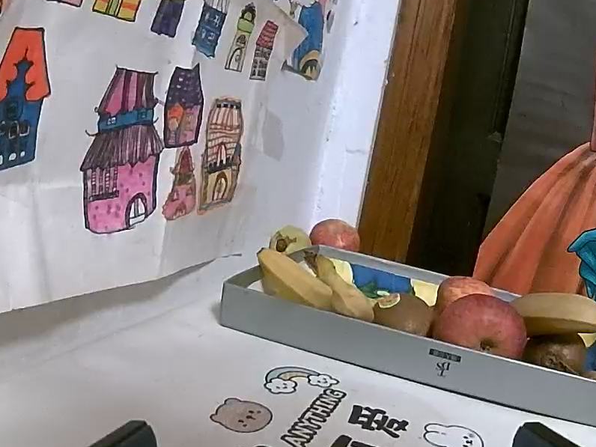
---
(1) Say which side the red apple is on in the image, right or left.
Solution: right
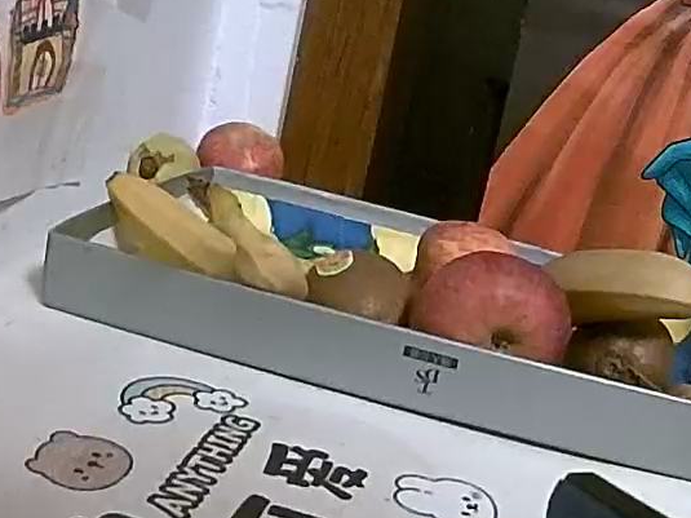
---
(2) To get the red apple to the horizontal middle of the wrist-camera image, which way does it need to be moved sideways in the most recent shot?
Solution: left
